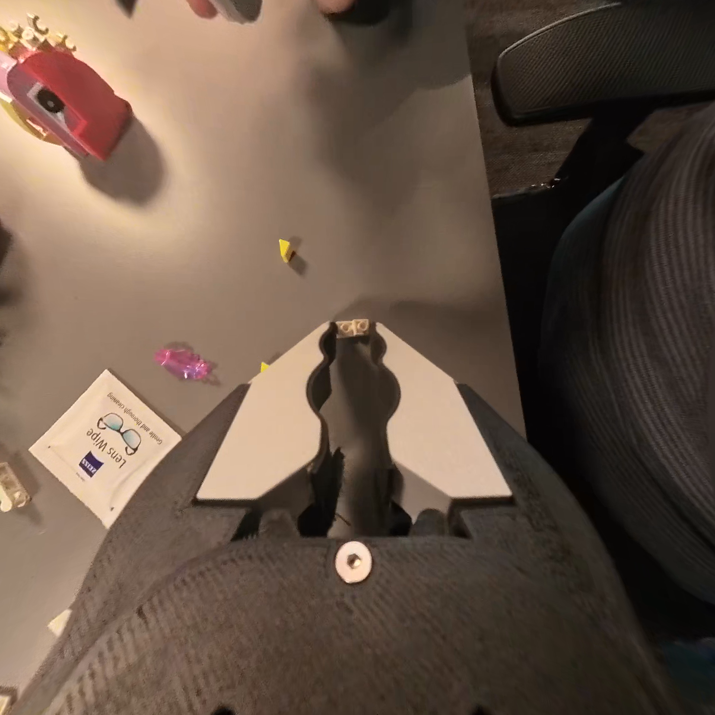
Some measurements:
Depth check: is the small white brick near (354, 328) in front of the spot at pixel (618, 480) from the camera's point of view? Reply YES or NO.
YES
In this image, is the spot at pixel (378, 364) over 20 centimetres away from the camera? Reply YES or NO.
NO
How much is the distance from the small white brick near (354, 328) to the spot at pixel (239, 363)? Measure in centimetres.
Estimated: 6.1 centimetres.
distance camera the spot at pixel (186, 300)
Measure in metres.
The spot at pixel (186, 300) sits about 0.155 metres away.
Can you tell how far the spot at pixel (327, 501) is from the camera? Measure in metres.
I'd say 0.144 metres.
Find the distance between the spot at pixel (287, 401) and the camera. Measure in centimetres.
Approximately 8.9 centimetres.
